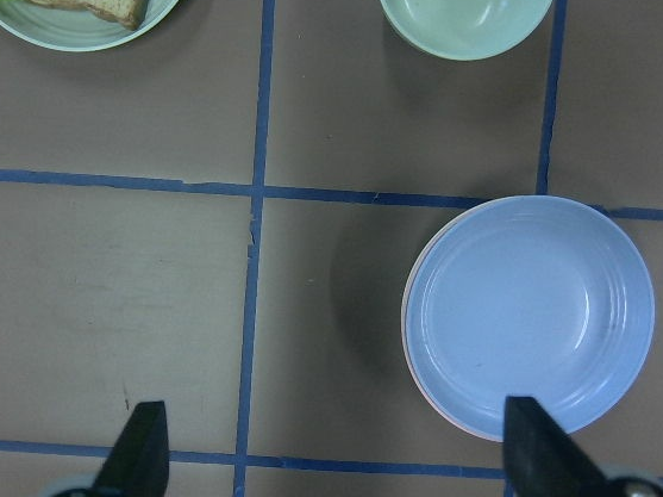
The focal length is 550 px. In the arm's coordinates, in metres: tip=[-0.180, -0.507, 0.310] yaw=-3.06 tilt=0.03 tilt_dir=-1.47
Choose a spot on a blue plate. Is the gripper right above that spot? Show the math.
Blue plate: pixel (527, 300)
Where the gripper would land: (303, 251)
Error right in the image ≈ 0.192 m
Error up in the image ≈ -0.043 m
Image right, in the arm's axes = (cos(yaw), sin(yaw)) = (cos(-3.06), sin(-3.06)) = (-0.997, -0.082)
Image up, in the arm's axes = (-sin(yaw), cos(yaw)) = (0.082, -0.997)
Move = error right × image right + error up × image up = 0.192 × (-0.997, -0.082) + (-0.043) × (0.082, -0.997) = (-0.195, 0.027) m
Goal = tip + move = (-0.180, -0.507) + (-0.195, 0.027) = (-0.375, -0.480) m
Distance to move = √((-0.195)² + 0.027²) = 0.197 m
Lined up (within 0.02 m)? 0.197 ≥ 0.02, so no
